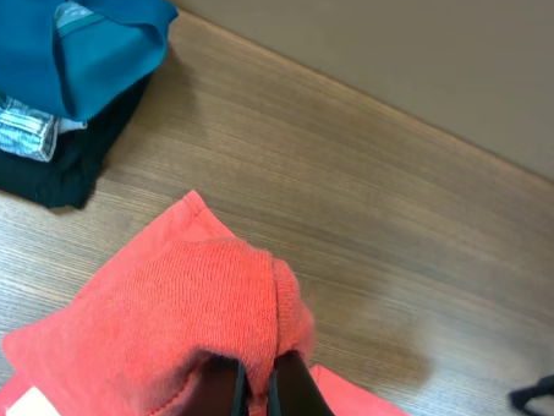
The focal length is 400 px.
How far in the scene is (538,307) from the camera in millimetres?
546

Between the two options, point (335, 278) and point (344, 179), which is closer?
point (335, 278)

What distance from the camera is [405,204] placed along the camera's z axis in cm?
52.1

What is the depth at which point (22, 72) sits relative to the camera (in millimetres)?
292

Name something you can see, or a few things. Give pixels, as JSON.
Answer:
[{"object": "red T-shirt", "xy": [175, 317]}]

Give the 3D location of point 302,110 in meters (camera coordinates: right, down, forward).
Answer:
(0.033, -0.125, 0.512)

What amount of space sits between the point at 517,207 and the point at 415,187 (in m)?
0.184

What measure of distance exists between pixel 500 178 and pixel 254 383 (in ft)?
2.075

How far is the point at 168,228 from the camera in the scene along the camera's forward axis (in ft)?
1.289

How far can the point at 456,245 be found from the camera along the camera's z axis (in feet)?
1.739

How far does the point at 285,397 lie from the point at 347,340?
391mm

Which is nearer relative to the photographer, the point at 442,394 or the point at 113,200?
the point at 113,200

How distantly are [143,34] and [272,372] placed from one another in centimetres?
33.6

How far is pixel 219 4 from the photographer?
478 mm

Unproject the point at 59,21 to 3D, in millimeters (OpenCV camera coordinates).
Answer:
(-173, -148, 306)

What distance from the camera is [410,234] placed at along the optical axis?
50.9cm

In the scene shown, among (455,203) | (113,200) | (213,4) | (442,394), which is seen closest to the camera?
(113,200)

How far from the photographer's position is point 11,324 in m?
0.324
